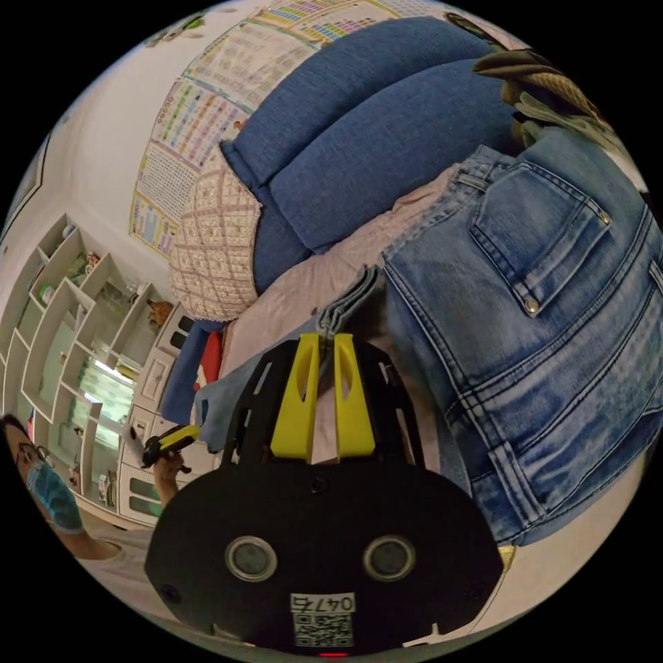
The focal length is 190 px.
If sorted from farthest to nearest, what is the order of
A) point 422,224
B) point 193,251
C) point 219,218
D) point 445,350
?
point 193,251
point 219,218
point 422,224
point 445,350

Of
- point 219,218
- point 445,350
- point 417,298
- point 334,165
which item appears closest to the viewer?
point 445,350

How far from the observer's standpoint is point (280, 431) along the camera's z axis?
0.065 metres

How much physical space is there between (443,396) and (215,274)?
986mm

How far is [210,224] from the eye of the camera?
619 millimetres

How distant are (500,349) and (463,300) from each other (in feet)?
0.180

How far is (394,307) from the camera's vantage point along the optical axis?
22.5cm

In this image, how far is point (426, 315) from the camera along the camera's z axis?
175mm

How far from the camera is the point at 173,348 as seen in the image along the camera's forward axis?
1330 mm

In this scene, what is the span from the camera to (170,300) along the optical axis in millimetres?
1465

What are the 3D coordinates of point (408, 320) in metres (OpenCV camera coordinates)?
(0.077, -0.020, 0.194)

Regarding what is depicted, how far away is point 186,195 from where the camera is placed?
0.824 metres

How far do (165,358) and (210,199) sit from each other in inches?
52.88

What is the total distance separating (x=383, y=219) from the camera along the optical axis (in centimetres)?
47.8

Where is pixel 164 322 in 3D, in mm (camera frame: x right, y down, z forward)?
(-1587, -157, 1395)

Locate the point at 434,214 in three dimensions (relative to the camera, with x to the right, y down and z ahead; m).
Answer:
(0.153, -0.190, 0.240)

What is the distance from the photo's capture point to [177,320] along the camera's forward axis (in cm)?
142.7

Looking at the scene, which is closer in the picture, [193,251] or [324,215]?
[324,215]

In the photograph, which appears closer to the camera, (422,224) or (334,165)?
(422,224)

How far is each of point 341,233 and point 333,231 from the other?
0.090 ft

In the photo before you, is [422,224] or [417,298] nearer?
[417,298]

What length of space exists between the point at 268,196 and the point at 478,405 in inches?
31.30

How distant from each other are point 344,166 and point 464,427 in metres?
0.595
